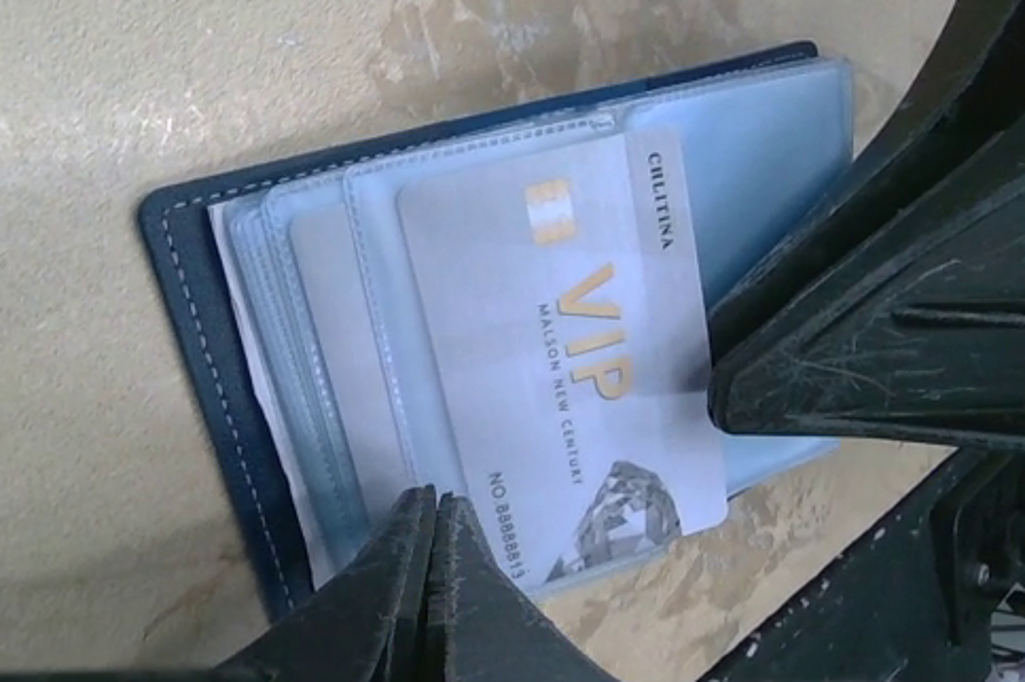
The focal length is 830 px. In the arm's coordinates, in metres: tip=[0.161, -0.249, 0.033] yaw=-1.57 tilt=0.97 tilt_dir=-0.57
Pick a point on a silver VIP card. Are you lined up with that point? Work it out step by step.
Silver VIP card: at (555, 259)
Spot straight below the gripper: (369, 488)
Offset right in the image ≈ 0.021 m
Offset up in the image ≈ 0.045 m
Image right, in the arm's axes = (cos(yaw), sin(yaw)) = (cos(-1.57), sin(-1.57)) = (0.001, -1.000)
Image up, in the arm's axes = (-sin(yaw), cos(yaw)) = (1.000, 0.001)
Move = offset right × image right + offset up × image up = 0.021 × (0.001, -1.000) + 0.045 × (1.000, 0.001) = (0.045, -0.021) m
Goal = tip + move = (0.161, -0.249) + (0.045, -0.021) = (0.206, -0.270) m
Distance to move = √(0.045² + (-0.021)²) = 0.050 m
Lined up (within 0.02 m)? 0.050 ≥ 0.02, so no
